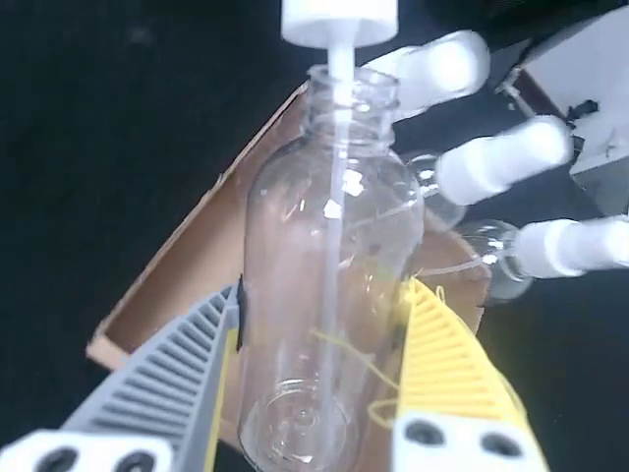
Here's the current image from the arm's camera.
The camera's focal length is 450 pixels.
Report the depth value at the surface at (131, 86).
~238 mm

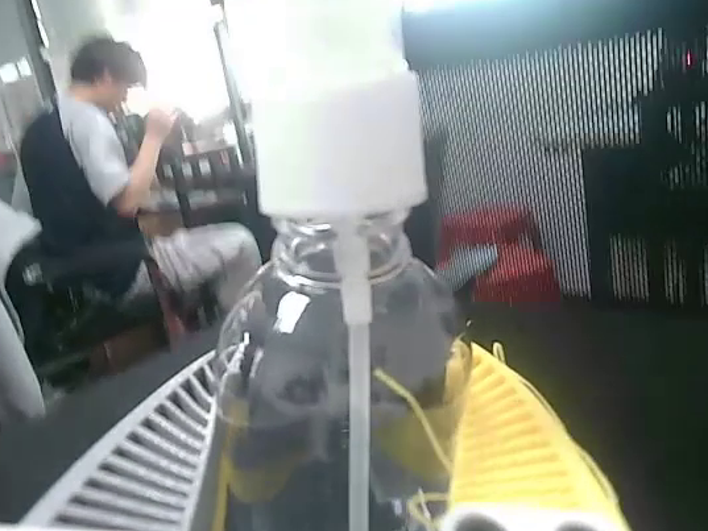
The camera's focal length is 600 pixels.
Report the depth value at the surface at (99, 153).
~1570 mm

